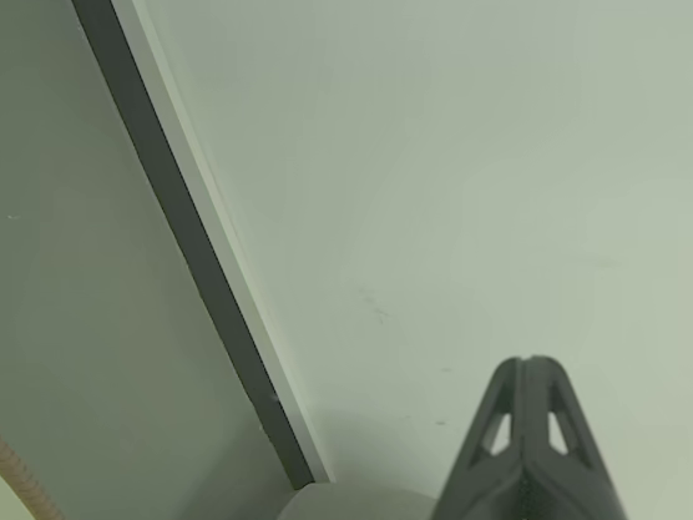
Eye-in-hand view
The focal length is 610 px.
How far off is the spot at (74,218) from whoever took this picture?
Close to 68 cm.
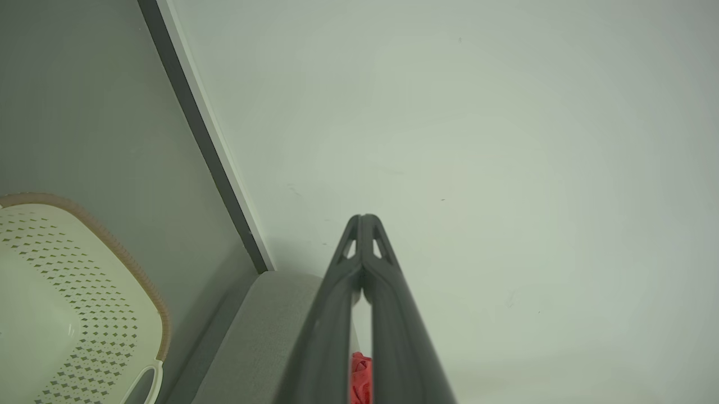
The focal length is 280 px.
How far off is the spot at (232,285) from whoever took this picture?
Close to 78 cm.
